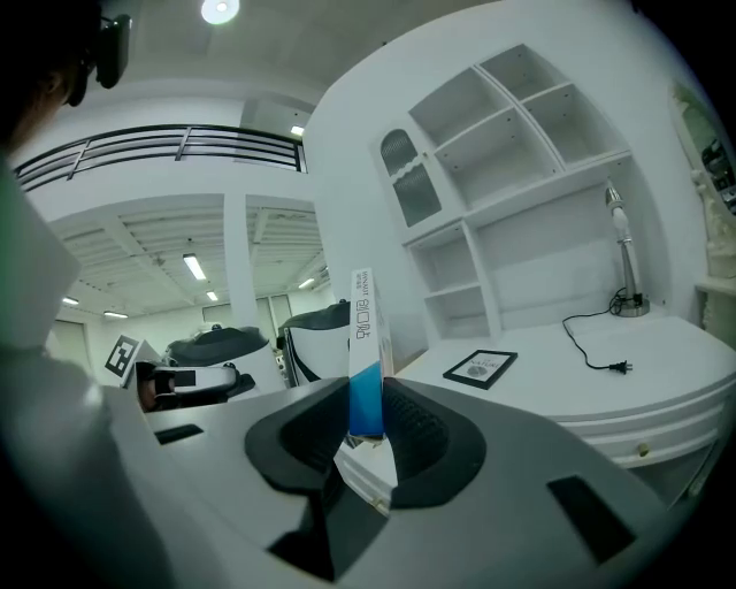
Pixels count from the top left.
Distance from point (413, 292) to point (493, 167)? Measure in metres. 0.791
Relative to the camera, is point (493, 167) farther off than the slim carton located at (362, 333)? Yes
From this vantage point, how far off is point (346, 147)? Measure in metres. 1.275
quick q: point (275, 312) farther from cam than point (281, 188)? Yes
Please estimate how far point (281, 188) lies from the slim carton located at (362, 333). Measure in metres. 2.131
Say the depth of point (413, 292). Measure in metres. 1.049
How far does the camera sit from point (495, 169)? Measure in metres. 0.580
